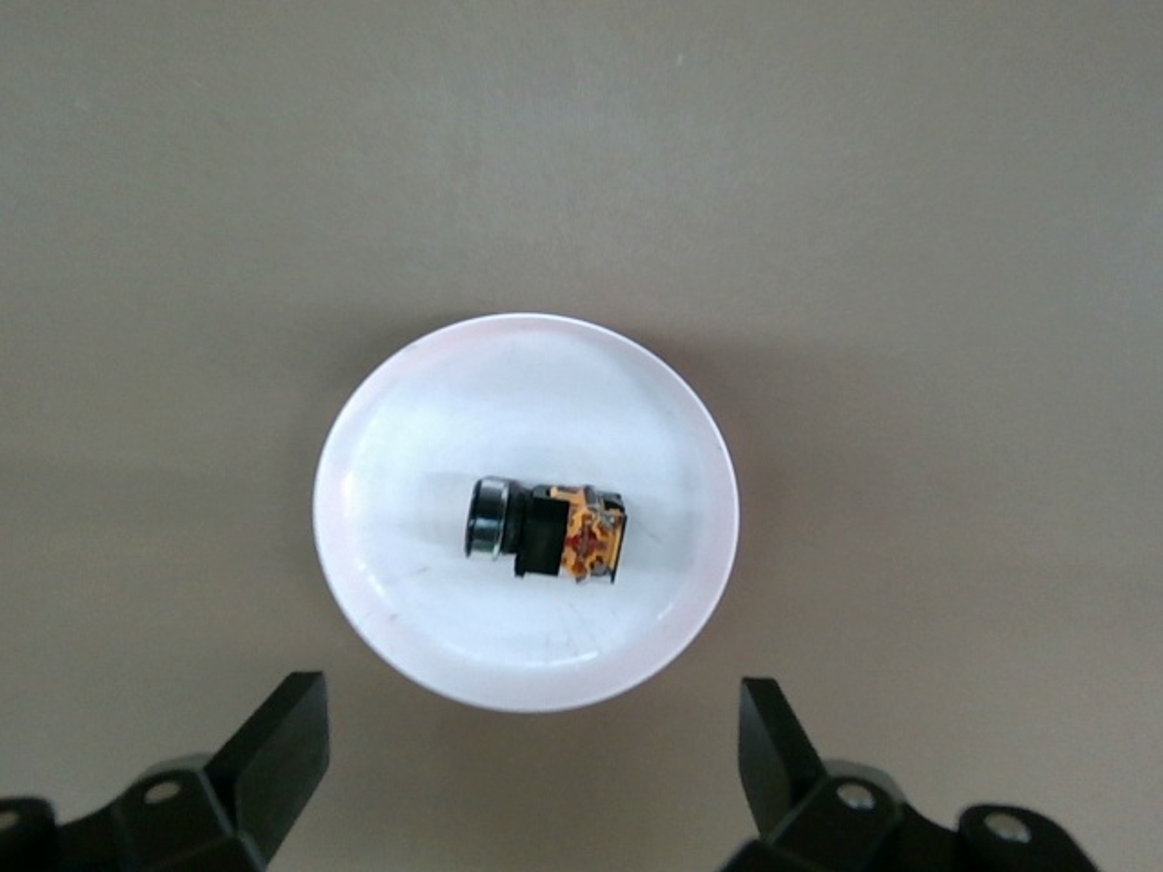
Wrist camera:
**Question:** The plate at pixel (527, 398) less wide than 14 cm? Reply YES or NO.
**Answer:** NO

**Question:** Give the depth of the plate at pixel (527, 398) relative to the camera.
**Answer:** It's roughly 31.1 cm from the lens.

